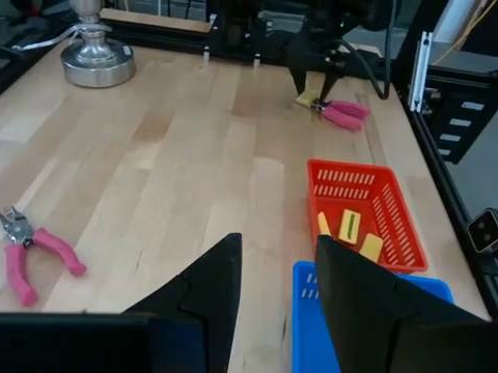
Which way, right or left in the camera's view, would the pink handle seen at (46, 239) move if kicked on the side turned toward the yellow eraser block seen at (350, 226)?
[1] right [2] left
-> 2
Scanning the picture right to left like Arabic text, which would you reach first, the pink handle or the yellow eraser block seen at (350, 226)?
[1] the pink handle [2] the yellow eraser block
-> 2
